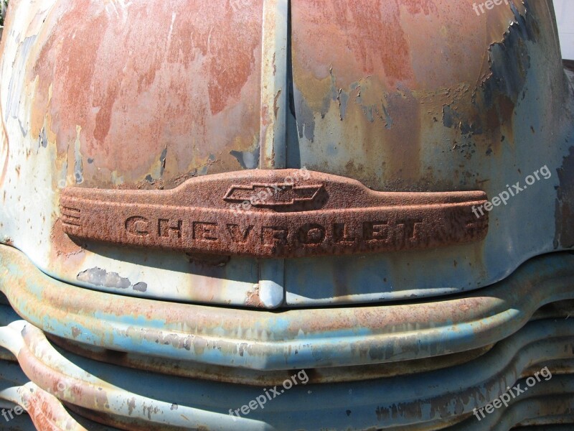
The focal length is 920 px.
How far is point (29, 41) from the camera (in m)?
1.163
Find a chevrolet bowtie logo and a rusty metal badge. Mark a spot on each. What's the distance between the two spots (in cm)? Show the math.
Chevrolet bowtie logo: at (273, 195), depth ≈ 100.4 cm
Rusty metal badge: at (273, 215), depth ≈ 100.1 cm
Gap in the image plane ≈ 2.3 cm
Depth gap = 100.4 − 100.1 = 0.3 cm
Straight-line distance = √(gap in the image plane² + depth gap²) = √(2.3² + 0.3²) = 2.3 cm
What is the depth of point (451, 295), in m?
1.085
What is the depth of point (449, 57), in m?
1.057
